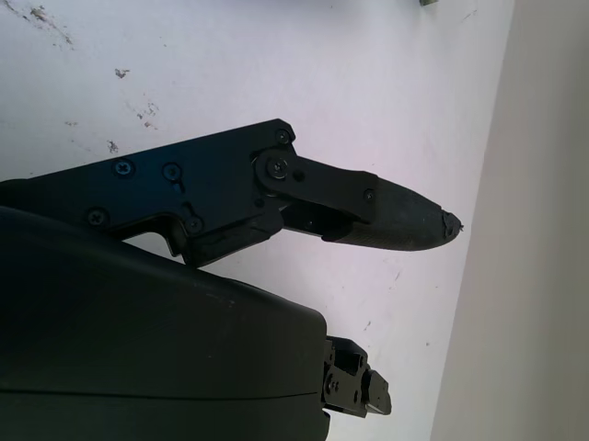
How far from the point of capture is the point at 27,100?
104 mm

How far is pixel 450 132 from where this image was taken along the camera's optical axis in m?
0.414

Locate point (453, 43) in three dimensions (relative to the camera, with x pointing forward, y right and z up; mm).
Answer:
(404, 170, 201)

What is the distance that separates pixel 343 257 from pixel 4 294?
222mm

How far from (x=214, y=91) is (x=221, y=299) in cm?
11.6

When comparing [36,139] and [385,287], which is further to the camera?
[385,287]

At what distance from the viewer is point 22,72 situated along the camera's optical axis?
10.2cm

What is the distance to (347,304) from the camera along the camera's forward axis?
263 millimetres

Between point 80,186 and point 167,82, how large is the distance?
0.088m

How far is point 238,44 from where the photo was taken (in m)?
0.167

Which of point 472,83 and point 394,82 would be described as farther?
point 472,83

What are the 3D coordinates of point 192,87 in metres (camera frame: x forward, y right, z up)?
(0.147, -0.045, 0.055)

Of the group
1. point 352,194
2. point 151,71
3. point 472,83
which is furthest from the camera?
point 472,83

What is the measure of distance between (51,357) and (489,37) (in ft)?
2.007

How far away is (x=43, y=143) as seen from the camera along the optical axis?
0.107m

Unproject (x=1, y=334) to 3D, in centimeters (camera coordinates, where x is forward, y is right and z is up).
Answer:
(4.5, -3.8, -1.4)

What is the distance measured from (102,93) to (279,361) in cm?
10.4

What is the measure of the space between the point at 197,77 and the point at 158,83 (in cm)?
1.9

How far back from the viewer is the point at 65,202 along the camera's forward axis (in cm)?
6.3

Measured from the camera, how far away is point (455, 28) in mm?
407

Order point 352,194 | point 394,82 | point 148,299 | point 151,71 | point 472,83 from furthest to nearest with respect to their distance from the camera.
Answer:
point 472,83 > point 394,82 > point 151,71 > point 352,194 > point 148,299

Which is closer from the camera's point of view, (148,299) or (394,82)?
(148,299)

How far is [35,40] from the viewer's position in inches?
4.10
